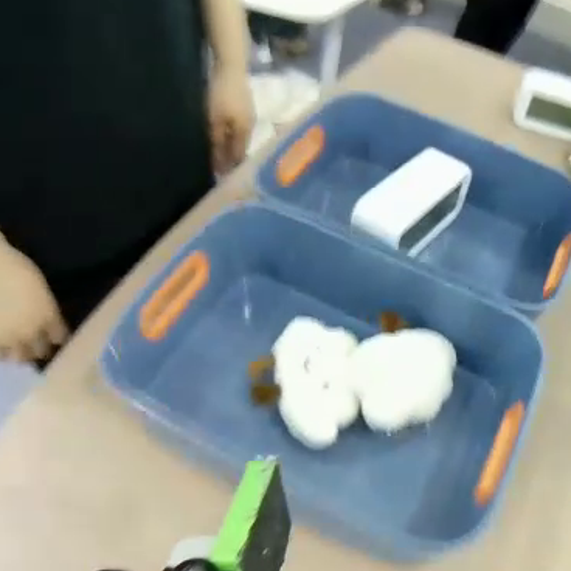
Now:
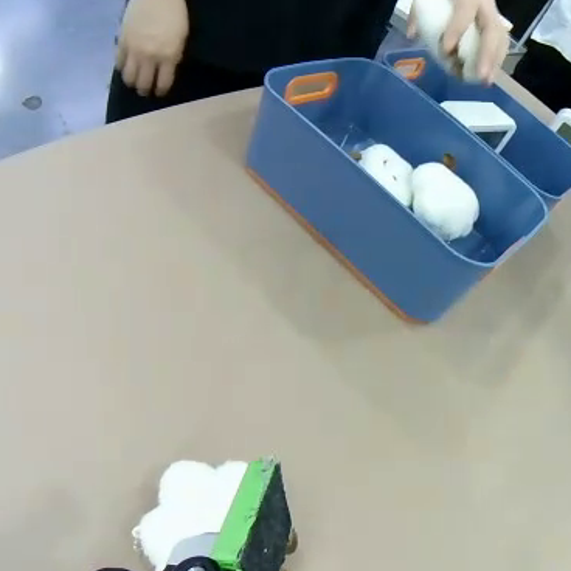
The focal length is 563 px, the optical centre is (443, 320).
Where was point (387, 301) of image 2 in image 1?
[375, 559]
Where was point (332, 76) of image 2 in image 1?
[200, 259]
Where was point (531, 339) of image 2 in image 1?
[567, 491]
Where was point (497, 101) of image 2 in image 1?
[435, 141]
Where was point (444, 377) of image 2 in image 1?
out of view
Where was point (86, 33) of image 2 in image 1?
hidden
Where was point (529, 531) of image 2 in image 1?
out of view
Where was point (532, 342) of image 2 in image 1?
[570, 497]
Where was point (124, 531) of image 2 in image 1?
out of view
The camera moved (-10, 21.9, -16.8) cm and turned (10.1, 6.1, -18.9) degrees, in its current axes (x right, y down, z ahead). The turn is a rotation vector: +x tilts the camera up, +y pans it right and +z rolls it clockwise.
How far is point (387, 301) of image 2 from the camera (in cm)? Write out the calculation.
Match in image 1: (375, 559)
Lens distortion: too large to triangulate
Estimated depth: about 50.3 cm
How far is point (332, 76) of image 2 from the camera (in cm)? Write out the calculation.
Match in image 1: (200, 259)
Lens distortion: too large to triangulate
Estimated depth: about 56.2 cm
